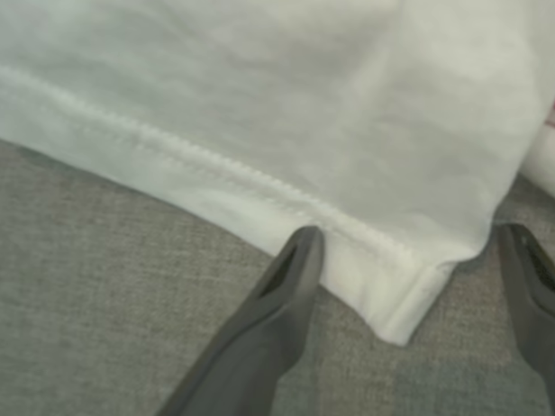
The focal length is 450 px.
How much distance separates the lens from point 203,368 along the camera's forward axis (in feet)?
0.242

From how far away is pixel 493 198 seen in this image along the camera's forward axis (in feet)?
0.237

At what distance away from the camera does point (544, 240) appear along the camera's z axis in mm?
86

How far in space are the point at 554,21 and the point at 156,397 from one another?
111mm

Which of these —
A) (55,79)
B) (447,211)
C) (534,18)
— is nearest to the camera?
(534,18)

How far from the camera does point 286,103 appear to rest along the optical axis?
86mm

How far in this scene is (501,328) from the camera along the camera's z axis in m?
0.086

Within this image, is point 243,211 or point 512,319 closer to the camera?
point 512,319

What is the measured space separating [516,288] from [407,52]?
0.162 ft

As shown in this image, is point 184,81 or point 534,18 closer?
point 534,18

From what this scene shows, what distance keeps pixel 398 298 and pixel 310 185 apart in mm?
30

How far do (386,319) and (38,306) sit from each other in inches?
3.41

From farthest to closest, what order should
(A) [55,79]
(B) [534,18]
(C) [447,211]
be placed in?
(A) [55,79]
(C) [447,211]
(B) [534,18]

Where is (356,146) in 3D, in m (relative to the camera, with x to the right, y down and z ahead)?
(0.015, -0.012, 0.083)

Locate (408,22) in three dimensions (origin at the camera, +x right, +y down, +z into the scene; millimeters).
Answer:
(20, -29, 66)

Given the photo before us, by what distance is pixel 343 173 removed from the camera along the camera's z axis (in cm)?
8.9

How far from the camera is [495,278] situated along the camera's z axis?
8.8 cm

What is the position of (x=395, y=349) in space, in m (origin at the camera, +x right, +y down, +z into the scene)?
(0.025, 0.031, 0.093)

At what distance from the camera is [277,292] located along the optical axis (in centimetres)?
8.6

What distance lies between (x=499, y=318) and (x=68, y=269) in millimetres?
103

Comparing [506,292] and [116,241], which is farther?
[116,241]

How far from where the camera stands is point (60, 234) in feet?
0.416
